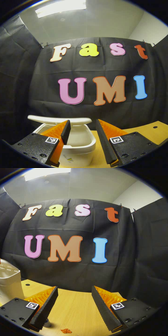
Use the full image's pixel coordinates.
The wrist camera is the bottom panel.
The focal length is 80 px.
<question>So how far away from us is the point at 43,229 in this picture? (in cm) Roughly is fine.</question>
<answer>Roughly 76 cm</answer>
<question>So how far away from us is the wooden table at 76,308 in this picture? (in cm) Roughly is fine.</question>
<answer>Roughly 35 cm</answer>
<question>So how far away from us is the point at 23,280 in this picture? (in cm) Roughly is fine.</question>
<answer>Roughly 66 cm</answer>
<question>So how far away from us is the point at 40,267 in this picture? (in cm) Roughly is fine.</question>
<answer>Roughly 69 cm</answer>
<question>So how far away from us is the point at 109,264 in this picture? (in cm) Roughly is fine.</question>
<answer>Roughly 70 cm</answer>
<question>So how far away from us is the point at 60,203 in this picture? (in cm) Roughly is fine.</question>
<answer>Roughly 85 cm</answer>
